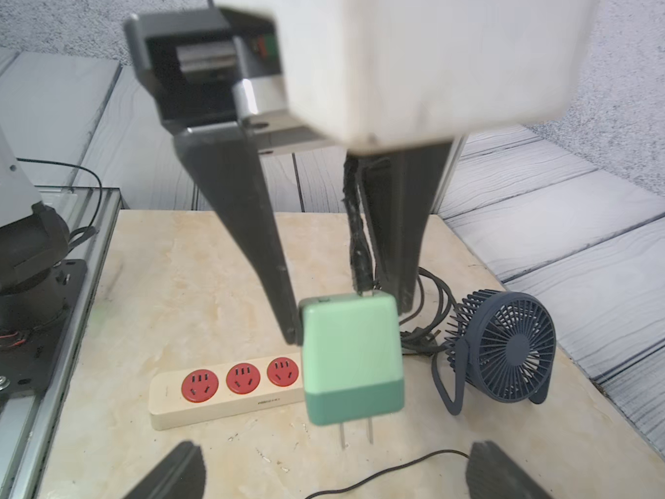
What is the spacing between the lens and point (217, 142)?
0.308 ft

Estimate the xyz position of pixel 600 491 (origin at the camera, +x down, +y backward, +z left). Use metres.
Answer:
(0.259, -0.365, -0.309)

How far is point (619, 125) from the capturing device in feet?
1.592

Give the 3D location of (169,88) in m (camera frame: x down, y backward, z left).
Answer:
(-0.042, -0.095, 0.046)

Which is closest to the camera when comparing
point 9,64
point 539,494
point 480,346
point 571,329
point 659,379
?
point 539,494

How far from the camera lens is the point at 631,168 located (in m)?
0.470

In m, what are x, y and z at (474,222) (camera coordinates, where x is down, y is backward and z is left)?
(-0.053, -0.723, -0.314)

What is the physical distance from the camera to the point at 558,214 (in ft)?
1.832

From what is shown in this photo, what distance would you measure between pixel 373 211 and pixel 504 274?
0.608 m

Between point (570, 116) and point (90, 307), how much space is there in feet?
2.537

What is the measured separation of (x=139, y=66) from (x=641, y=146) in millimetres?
618

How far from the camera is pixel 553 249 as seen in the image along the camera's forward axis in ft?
1.854

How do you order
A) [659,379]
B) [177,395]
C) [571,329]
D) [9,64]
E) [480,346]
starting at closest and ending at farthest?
[177,395], [480,346], [659,379], [571,329], [9,64]

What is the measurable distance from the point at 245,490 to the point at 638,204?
23.71 inches

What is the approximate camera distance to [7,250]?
315mm

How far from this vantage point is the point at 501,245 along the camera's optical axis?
66.0 cm

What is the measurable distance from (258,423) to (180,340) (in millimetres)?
144

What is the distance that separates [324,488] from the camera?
1.053 ft

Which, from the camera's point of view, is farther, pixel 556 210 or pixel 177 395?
pixel 556 210

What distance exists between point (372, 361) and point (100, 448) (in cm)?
33.1

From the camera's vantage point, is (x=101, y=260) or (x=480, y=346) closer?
(x=480, y=346)

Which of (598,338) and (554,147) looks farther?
(554,147)

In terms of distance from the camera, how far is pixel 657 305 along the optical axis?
1.427ft
